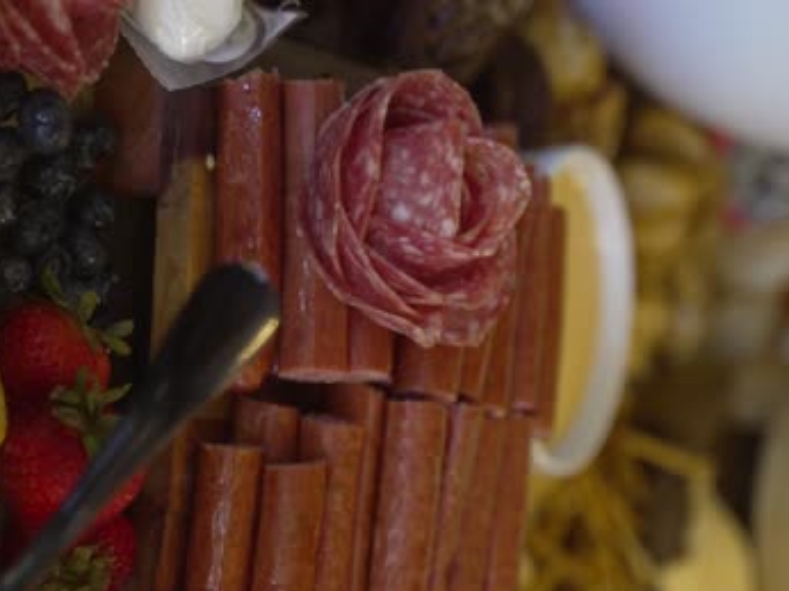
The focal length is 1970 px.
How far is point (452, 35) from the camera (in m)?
0.550
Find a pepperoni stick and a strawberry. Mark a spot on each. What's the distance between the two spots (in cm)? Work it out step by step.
Pepperoni stick: pixel (251, 188), depth ≈ 47.6 cm
Strawberry: pixel (55, 455), depth ≈ 43.8 cm
Gap in the image plane ≈ 7.4 cm
Depth gap = 47.6 - 43.8 = 3.8 cm
Total distance = √(gap in the image plane² + depth gap²) = √(7.4² + 3.8²) = 8.3 cm
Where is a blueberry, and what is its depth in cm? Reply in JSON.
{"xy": [44, 122], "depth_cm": 43.7}
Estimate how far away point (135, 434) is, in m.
0.401
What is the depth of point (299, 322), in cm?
47.6
